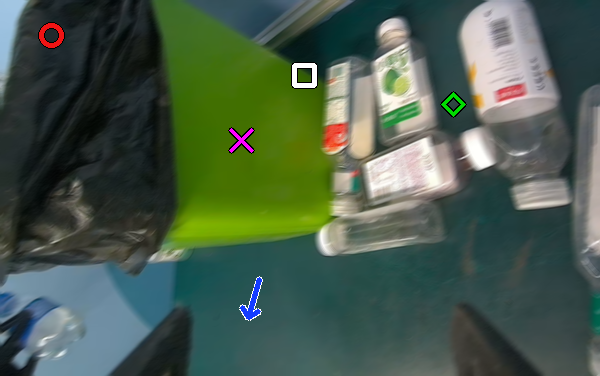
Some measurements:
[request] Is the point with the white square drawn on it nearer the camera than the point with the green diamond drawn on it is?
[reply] No
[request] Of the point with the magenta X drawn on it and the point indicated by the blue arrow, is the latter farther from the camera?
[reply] Yes
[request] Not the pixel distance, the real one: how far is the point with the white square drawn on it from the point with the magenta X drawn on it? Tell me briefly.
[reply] Roughly 0.180 m.
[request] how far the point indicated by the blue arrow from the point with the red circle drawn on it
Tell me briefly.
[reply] Around 0.532 m, point to point.
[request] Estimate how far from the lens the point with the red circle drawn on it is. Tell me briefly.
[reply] 0.219 m from the camera.
